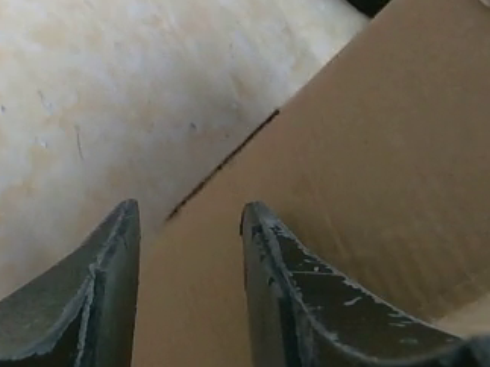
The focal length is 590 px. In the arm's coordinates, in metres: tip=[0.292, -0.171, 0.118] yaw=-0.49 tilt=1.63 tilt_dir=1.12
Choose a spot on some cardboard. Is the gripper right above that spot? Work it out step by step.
Cardboard: at (471, 161)
Going straight down, the gripper lands at: (19, 361)
Error right in the picture ≈ 0.027 m
Error up in the picture ≈ -0.010 m, ignoring height (the point only appears above the landing spot because of the viewpoint)
Picture right, in the arm's axes = (cos(yaw), sin(yaw)) = (cos(-0.49), sin(-0.49)) = (0.882, -0.471)
Picture up, in the arm's axes = (-sin(yaw), cos(yaw)) = (0.471, 0.882)
Move = error right × picture right + error up × picture up = 0.027 × (0.882, -0.471) + (-0.010) × (0.471, 0.882) = (0.019, -0.022) m
Goal = tip + move = (0.292, -0.171) + (0.019, -0.022) = (0.311, -0.193) m
Length of the move = √(0.019² + (-0.022)²) = 0.029 m
Lined up (within 0.02 m)? 0.029 ≥ 0.02, so no
